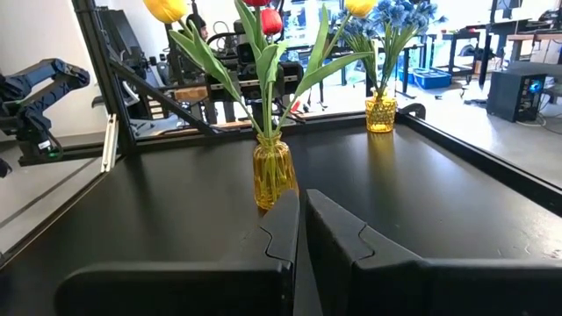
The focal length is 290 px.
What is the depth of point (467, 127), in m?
3.03
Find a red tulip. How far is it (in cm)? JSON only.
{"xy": [272, 23], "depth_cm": 44.7}
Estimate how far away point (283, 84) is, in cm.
54.7
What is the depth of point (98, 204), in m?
0.50
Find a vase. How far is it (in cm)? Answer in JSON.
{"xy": [274, 169], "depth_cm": 39.2}
